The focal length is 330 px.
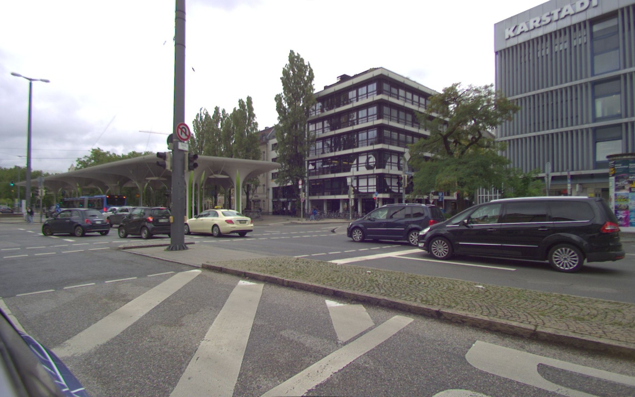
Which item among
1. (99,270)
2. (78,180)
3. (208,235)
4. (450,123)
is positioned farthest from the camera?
(78,180)

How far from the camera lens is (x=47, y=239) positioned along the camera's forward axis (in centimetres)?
1654

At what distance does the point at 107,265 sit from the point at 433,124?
19103 mm

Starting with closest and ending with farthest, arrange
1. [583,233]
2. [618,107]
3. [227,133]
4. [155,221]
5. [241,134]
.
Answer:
[583,233], [155,221], [618,107], [241,134], [227,133]

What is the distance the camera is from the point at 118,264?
8.37m

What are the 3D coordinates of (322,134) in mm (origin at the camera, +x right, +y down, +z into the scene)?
(1779, -10646, 57744)

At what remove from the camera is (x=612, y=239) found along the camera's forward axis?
22.7 ft

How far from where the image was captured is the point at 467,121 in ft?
60.4

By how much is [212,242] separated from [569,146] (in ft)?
106

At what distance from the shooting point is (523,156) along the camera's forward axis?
3350cm

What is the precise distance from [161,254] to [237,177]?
103ft

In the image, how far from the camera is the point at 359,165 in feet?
173

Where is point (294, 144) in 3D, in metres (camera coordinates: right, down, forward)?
(-3.09, -8.67, 56.07)

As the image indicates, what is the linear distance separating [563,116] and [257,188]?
53988mm

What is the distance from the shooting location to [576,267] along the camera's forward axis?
26.1 ft

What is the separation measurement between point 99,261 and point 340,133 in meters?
48.2

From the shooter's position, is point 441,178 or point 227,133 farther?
point 227,133

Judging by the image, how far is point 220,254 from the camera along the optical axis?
1001cm

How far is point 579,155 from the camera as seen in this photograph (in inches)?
1180

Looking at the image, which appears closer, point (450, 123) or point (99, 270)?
point (99, 270)

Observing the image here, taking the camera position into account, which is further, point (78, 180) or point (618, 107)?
point (78, 180)

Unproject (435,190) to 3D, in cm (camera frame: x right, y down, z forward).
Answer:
(746, -39, 2005)

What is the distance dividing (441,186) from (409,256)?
10027 millimetres
